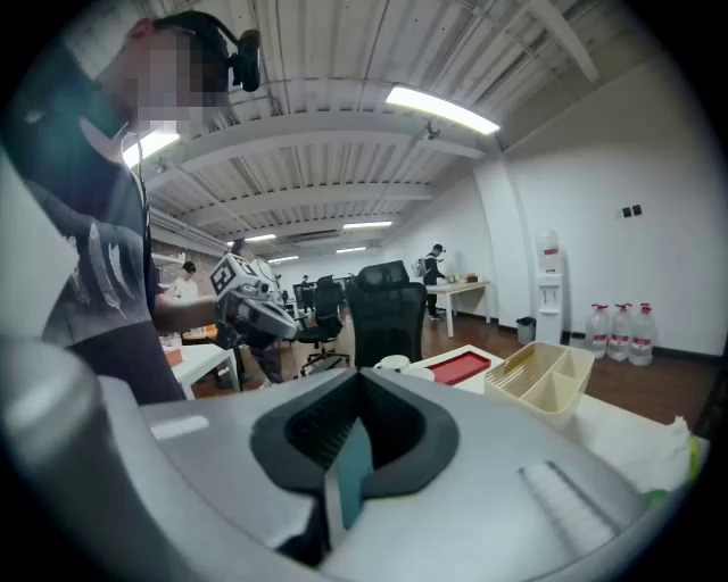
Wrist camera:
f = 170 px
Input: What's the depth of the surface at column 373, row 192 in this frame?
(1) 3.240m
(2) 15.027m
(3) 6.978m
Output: 1
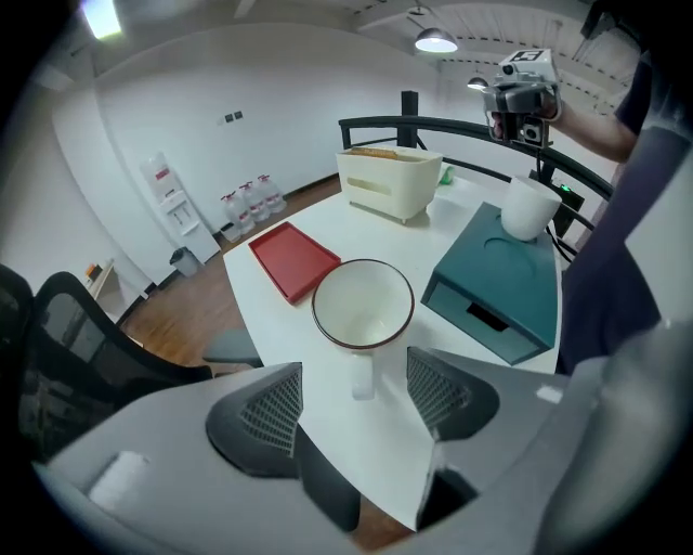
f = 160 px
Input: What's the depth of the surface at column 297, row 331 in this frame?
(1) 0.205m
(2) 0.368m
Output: 1
